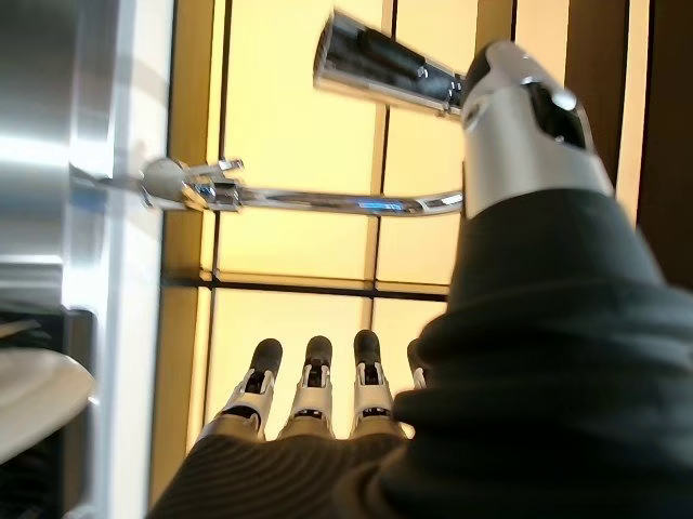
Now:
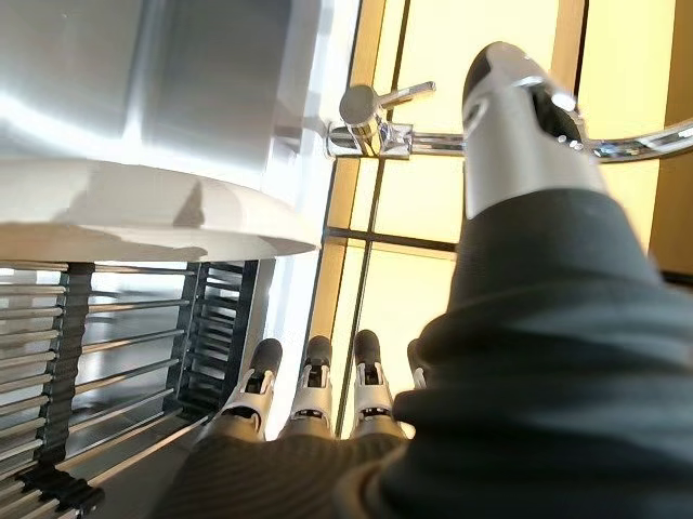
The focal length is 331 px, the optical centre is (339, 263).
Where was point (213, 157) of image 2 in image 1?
out of view
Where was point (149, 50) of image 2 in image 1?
out of view
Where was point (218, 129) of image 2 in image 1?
out of view
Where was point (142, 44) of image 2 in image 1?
out of view
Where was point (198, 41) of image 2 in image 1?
out of view
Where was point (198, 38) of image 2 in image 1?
out of view
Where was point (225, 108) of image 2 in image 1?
out of view
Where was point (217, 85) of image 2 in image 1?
out of view
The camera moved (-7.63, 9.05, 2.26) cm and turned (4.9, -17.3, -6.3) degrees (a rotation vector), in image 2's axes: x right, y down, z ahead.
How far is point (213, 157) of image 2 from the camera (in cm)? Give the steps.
Same point in image 1: out of view, so can't triangulate
Estimated depth ≈ 32.2 cm
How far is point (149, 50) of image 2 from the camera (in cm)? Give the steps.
Same point in image 1: out of view, so can't triangulate
Estimated depth ≈ 34.0 cm
